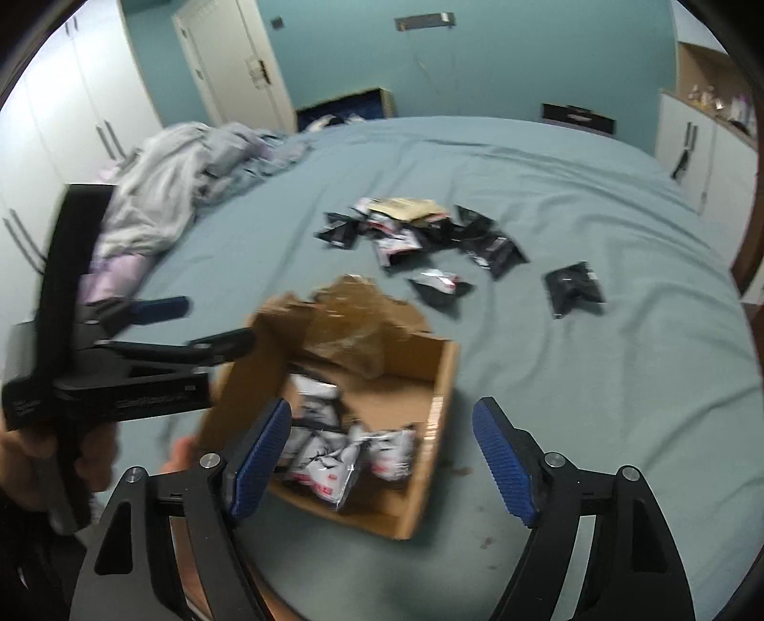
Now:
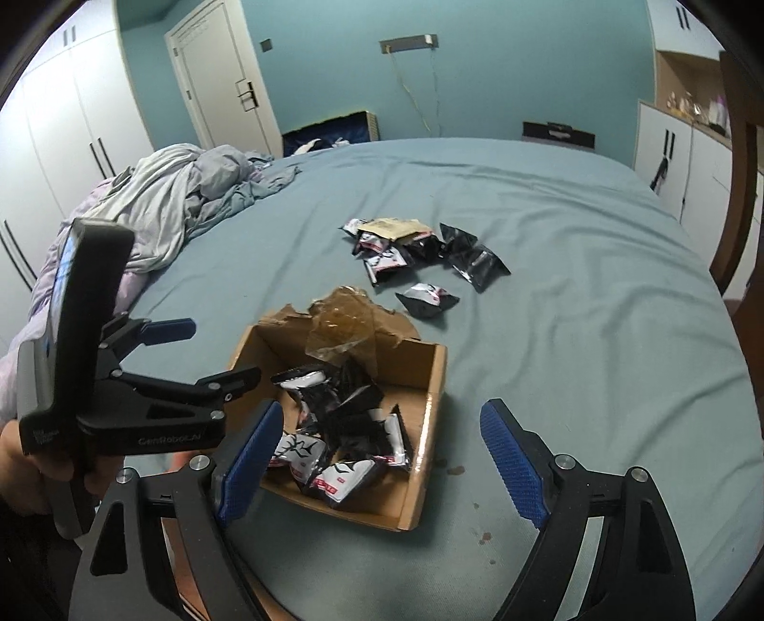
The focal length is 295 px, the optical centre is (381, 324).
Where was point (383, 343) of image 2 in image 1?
[390, 335]
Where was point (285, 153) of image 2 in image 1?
[299, 130]
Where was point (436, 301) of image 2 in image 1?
[449, 289]
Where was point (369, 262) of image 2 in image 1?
[379, 243]
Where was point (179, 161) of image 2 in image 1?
[188, 140]
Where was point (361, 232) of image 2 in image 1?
[372, 212]
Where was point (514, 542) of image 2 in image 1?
[516, 549]
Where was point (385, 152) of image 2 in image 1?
[400, 129]
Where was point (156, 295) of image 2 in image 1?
[162, 277]
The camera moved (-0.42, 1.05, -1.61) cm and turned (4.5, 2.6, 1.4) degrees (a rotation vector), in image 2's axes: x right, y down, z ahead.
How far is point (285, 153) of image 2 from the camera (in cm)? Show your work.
Same point in image 1: (299, 130)
Lens distortion: too large to triangulate
Depth: about 179.4 cm
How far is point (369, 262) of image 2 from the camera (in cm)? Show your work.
Same point in image 1: (379, 243)
Lens distortion: small
Without the rotation = (379, 243) rotated by (-4.5, -2.6, -1.4) degrees = (364, 268)
Disparity in y = 268 - 262 = 6 px, too small to triangulate
Depth: about 37.2 cm
